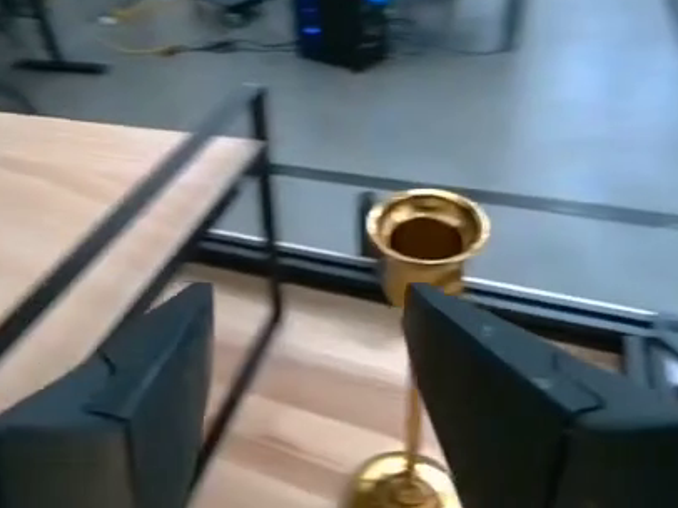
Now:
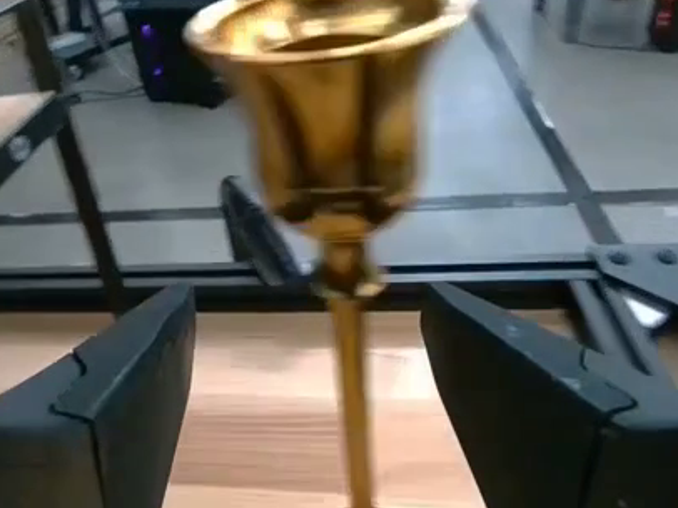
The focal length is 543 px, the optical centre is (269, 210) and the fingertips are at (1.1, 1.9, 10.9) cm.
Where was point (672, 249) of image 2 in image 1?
out of view
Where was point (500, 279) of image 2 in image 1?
[562, 320]
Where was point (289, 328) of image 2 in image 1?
[390, 319]
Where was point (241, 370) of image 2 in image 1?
[349, 342]
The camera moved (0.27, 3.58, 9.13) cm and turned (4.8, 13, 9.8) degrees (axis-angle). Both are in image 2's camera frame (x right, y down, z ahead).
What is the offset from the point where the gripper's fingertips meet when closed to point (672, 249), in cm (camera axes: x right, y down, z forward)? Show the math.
In image 1: out of view, so can't triangulate
Estimated depth ≈ 24.9 cm
Right of the camera ≈ 18.7 cm
Down from the camera ≈ 1.8 cm
Offset = (right, down, depth) − fingertips = (18.7, 1.8, 24.9) − (1.1, 1.9, 10.9) = (17.6, -0.1, 14.0) cm
Between the fingers? no
